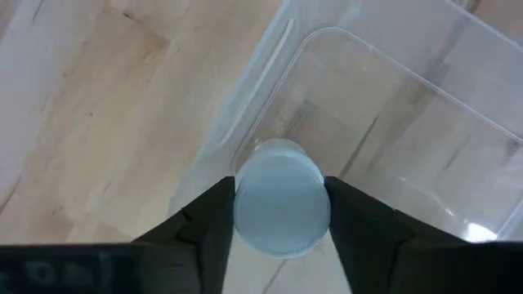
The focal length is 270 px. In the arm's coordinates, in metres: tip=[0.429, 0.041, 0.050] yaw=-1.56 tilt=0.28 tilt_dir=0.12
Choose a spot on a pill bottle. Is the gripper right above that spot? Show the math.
Pill bottle: pixel (281, 203)
Spot straight below the gripper: (284, 191)
Error right in the image ≈ -0.002 m
Error up in the image ≈ -0.001 m
Image right, in the arm's axes = (cos(yaw), sin(yaw)) = (cos(-1.56), sin(-1.56)) = (0.011, -1.000)
Image up, in the arm's axes = (-sin(yaw), cos(yaw)) = (1.000, 0.011)
Move = error right · image right + error up · image up = -0.002 · (0.011, -1.000) + (-0.001) · (1.000, 0.011) = (-0.001, 0.002) m
Target = tip + move = (0.429, 0.041) + (-0.001, 0.002) = (0.428, 0.043) m
Length of the move = √((-0.001)² + 0.002²) = 0.002 m
Lined up (within 0.02 m)? 0.002 < 0.02, so yes
